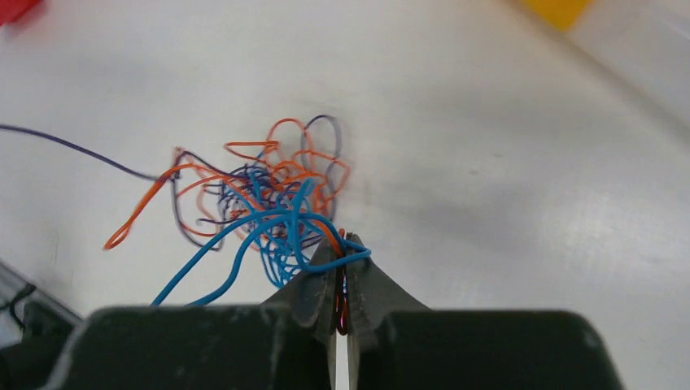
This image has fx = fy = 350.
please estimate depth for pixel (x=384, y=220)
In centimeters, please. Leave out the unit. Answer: 23.8
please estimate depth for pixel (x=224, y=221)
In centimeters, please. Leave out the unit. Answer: 30.3
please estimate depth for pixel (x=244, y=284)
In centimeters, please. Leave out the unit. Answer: 29.5
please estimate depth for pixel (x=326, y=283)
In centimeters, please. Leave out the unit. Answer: 9.0
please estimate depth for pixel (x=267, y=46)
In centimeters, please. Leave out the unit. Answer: 27.6
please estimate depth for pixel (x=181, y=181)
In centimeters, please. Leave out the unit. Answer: 32.7
